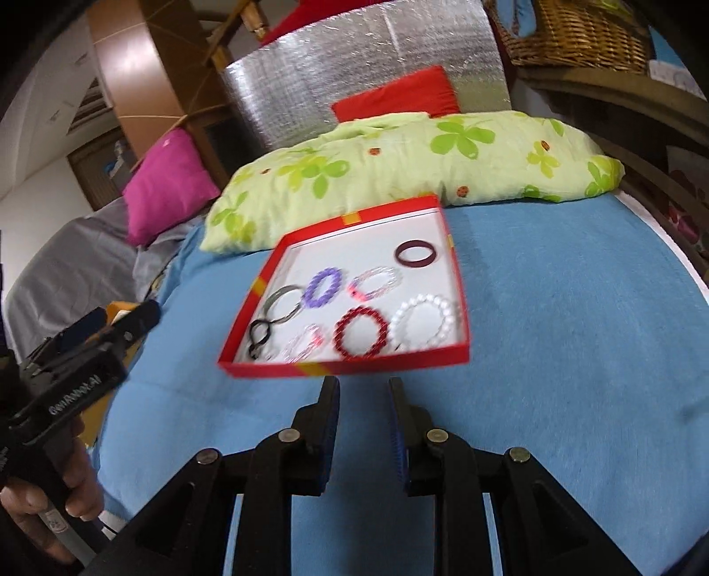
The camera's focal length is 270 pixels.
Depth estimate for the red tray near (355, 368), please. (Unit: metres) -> 0.236 metres
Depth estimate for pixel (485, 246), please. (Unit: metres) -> 0.307 metres
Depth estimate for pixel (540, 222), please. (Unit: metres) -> 0.305 metres
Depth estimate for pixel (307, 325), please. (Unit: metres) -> 0.308 metres
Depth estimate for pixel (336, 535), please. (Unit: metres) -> 0.152 metres
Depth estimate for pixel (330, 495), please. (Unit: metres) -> 0.176 metres
